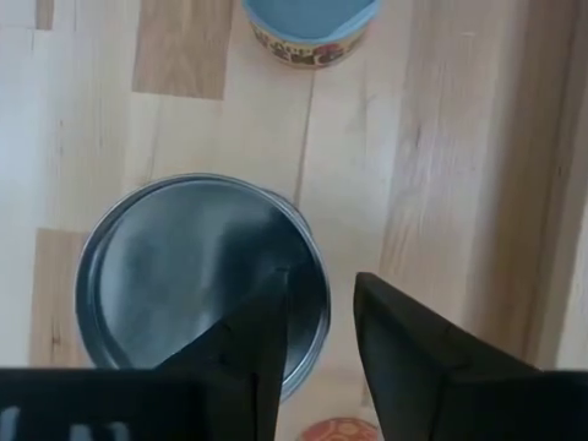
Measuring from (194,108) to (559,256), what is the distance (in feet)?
0.523

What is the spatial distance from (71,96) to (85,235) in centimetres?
6.3

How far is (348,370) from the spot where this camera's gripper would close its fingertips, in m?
0.098

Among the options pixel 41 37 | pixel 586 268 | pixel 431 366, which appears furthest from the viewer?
pixel 41 37

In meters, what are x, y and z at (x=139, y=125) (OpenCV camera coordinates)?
(-0.070, -0.043, 0.176)

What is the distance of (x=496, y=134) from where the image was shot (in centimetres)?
17.7

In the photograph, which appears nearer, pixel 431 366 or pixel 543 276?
pixel 431 366

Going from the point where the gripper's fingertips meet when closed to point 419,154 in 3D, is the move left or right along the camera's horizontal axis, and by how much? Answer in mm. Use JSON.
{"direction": "right", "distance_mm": 48}

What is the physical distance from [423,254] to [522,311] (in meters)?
0.054

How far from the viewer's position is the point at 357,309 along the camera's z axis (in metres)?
0.099

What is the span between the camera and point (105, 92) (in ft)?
0.572

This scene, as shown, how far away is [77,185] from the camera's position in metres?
0.179

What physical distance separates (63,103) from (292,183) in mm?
109

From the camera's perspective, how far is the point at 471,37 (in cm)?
17.2

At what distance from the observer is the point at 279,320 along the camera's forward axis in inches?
3.29

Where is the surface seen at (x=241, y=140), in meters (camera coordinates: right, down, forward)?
(-0.023, -0.036, 0.177)

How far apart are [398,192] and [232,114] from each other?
82mm

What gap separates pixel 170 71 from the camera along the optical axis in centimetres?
17.3

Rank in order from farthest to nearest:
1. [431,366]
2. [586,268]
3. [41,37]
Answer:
[41,37] → [586,268] → [431,366]

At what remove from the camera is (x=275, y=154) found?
17.8cm

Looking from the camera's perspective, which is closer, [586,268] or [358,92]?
[586,268]

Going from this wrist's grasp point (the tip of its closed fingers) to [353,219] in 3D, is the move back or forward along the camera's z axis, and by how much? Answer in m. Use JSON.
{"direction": "forward", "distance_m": 0.072}

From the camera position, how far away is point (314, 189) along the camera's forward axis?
18.0 centimetres

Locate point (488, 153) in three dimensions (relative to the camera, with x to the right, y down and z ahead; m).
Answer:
(0.086, -0.030, 0.178)

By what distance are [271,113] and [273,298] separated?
110 millimetres

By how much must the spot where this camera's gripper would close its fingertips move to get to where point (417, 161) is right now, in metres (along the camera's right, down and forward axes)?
(0.047, -0.046, 0.069)

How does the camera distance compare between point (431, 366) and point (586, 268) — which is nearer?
point (431, 366)
